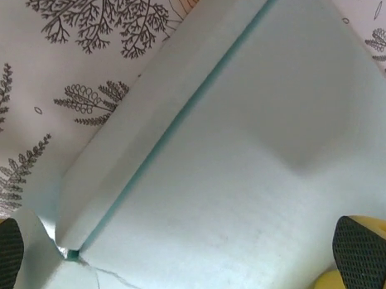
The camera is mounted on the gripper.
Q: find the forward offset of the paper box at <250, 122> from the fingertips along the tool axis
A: 1.5 centimeters.
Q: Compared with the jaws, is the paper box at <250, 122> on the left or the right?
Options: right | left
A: right
